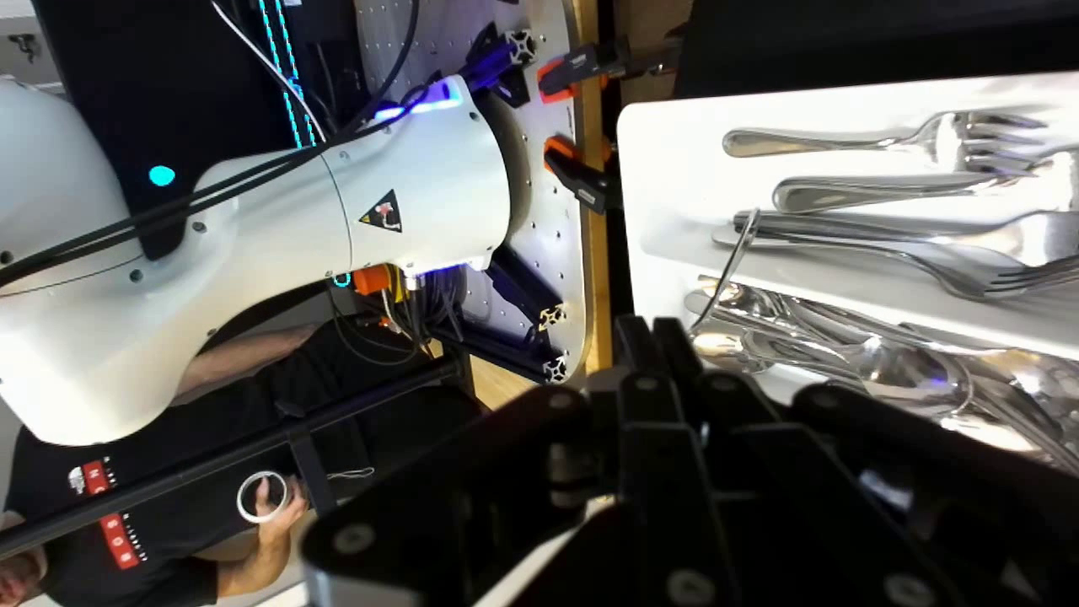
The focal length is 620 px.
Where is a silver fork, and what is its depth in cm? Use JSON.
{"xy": [972, 125], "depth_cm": 25.7}
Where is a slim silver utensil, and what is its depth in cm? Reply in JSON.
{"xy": [1035, 239], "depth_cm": 25.4}
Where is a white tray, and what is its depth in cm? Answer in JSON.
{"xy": [691, 186], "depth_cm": 40.7}
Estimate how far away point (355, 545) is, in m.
0.08
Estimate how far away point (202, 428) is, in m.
1.30
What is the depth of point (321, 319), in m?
1.36
